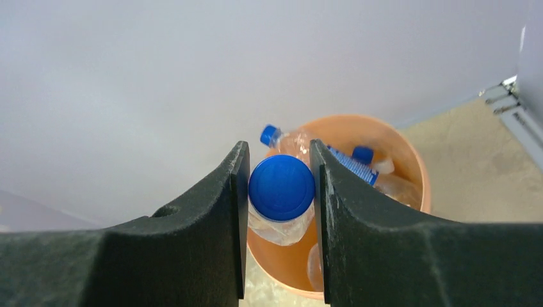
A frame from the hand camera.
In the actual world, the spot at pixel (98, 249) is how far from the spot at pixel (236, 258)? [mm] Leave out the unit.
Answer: 75
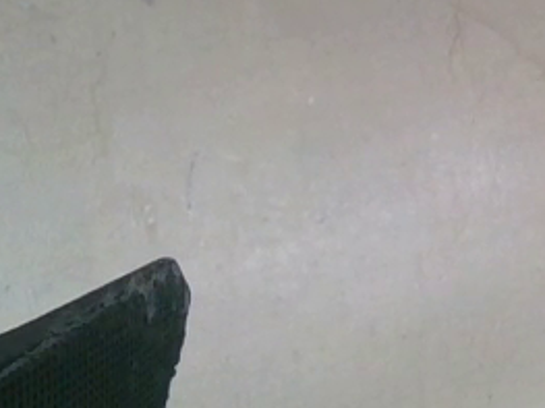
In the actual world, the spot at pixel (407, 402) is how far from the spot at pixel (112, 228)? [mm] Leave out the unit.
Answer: 138
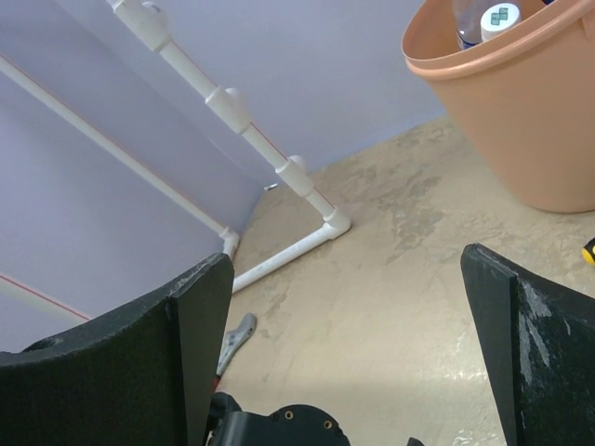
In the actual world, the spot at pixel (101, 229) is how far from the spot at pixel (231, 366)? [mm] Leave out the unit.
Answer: 418
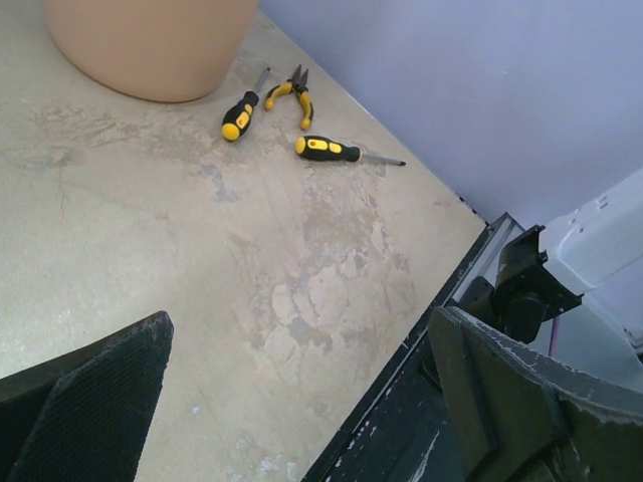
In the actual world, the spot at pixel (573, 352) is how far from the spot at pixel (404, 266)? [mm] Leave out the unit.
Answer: 275
